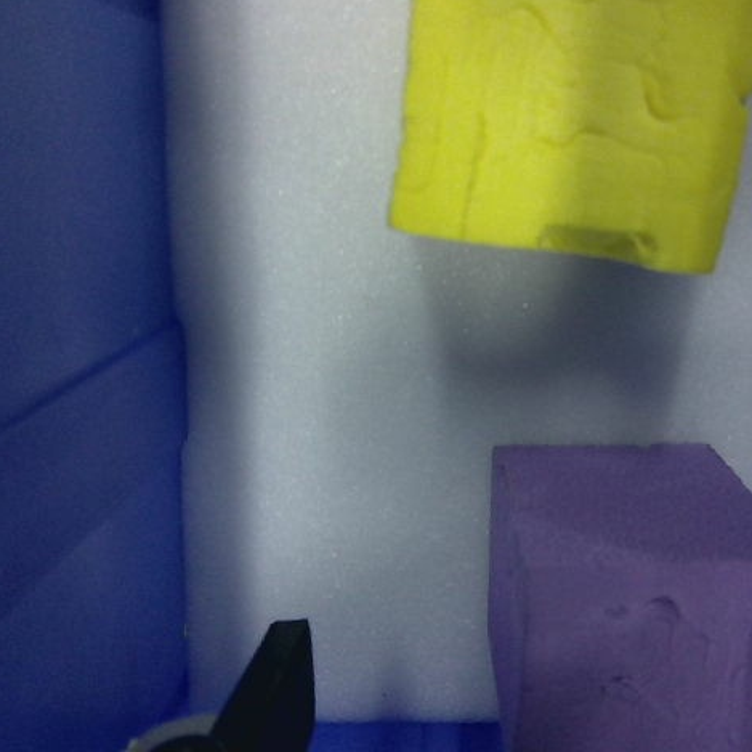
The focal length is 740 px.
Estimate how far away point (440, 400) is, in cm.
19.7
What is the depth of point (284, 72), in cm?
17.3
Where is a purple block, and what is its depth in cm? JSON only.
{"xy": [630, 606], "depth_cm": 14.8}
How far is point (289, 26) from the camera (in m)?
0.170
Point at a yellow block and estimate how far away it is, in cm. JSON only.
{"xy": [576, 121], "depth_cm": 12.2}
